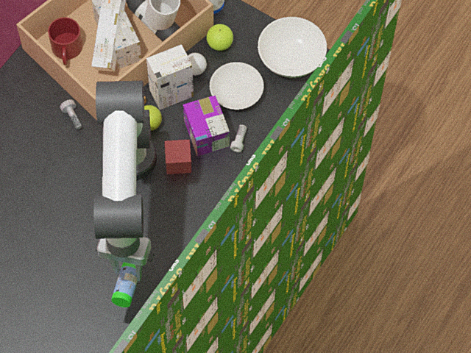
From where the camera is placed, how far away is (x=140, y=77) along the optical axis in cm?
349.9

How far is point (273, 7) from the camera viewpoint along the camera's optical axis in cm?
467.6

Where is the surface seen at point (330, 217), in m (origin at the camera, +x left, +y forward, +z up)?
(-0.270, 3.944, -0.117)

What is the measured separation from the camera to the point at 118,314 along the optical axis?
3282mm

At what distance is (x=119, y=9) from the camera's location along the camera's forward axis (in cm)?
349.9

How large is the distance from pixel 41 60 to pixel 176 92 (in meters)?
0.36

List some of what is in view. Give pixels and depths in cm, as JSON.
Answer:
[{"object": "bolt", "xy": [69, 109], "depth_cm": 348.9}, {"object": "ball", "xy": [197, 63], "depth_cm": 352.0}]

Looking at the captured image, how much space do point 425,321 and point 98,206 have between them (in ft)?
5.15

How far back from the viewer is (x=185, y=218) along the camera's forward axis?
11.123 ft

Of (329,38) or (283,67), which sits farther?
(329,38)

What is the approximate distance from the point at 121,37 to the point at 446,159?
1.37 meters

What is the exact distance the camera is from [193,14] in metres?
3.64

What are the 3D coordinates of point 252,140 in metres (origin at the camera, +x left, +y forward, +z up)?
(-0.042, 3.484, 0.090)

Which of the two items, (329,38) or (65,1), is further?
(329,38)

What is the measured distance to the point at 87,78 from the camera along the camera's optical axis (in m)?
3.56

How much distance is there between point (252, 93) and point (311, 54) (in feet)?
0.63

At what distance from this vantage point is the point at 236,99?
3.53 m
